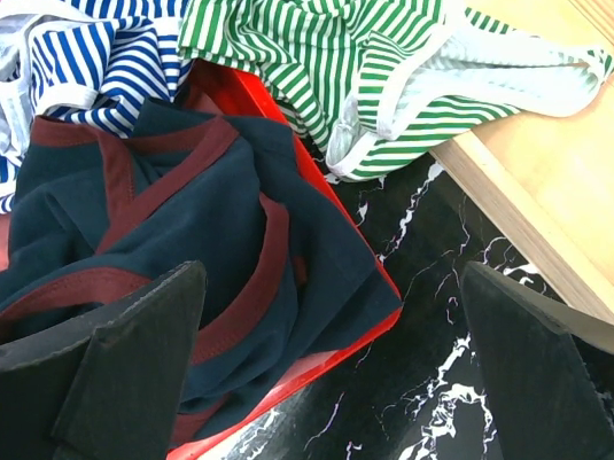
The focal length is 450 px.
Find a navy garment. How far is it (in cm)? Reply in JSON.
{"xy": [111, 210], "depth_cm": 25.1}
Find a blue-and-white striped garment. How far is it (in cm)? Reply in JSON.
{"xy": [78, 37], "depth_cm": 28.5}
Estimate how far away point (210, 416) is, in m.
0.261
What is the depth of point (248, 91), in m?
0.335
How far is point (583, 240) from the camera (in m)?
0.405
